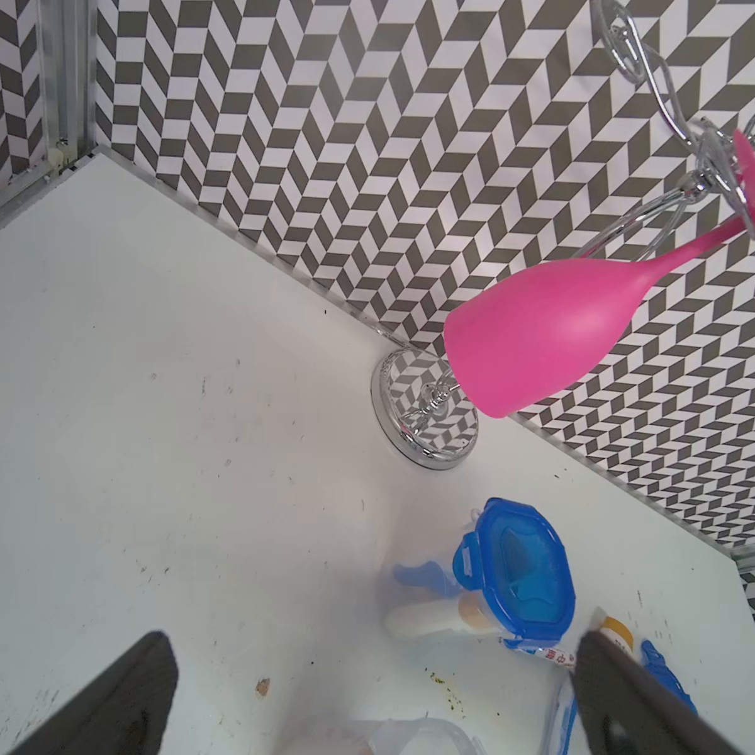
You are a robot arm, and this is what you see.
- the white bottle @ (426, 617) left-right relation to gripper: right
- the white bottle @ (426, 617) along-axis offset from the fingertips (cm): 15.4
